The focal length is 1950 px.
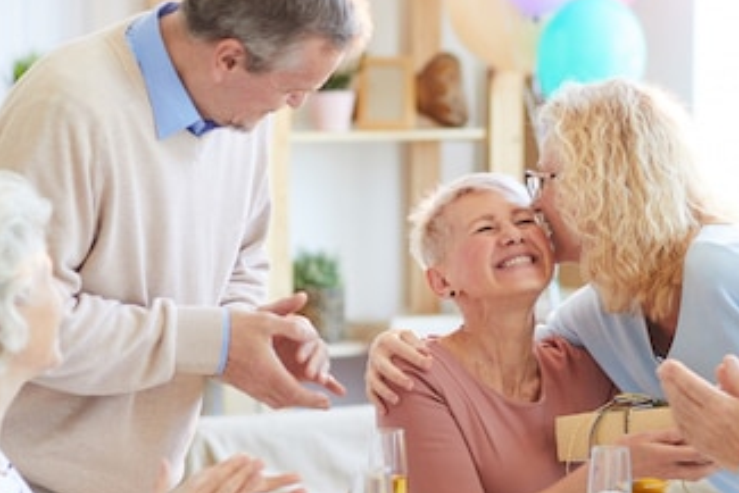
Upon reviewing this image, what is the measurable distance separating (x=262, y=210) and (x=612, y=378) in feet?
2.28

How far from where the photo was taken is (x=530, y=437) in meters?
2.70

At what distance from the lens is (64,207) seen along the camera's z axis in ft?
9.08

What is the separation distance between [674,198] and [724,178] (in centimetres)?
16

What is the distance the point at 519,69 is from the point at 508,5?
0.78ft

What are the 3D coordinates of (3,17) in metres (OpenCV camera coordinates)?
(-0.98, -0.62, 5.32)

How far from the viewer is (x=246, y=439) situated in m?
4.60

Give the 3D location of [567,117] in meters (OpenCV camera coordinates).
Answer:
(0.28, -0.18, 2.72)

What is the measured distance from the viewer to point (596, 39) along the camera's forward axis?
496 cm

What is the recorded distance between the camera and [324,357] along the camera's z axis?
2878 millimetres

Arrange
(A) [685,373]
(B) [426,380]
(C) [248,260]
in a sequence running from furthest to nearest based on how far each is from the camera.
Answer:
(C) [248,260], (B) [426,380], (A) [685,373]

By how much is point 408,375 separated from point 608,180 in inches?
15.1

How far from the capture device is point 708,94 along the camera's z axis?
5446 millimetres

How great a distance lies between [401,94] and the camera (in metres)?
5.66

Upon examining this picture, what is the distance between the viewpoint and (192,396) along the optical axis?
2.97 m

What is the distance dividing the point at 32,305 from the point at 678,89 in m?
3.58

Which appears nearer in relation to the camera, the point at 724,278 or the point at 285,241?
the point at 724,278

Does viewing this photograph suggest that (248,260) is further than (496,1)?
No

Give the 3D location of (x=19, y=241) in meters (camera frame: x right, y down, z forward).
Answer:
(-0.37, 0.00, 2.12)

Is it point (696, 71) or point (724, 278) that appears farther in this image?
point (696, 71)

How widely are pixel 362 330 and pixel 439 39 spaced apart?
896 mm

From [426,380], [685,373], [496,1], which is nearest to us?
[685,373]

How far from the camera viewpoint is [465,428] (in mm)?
2661
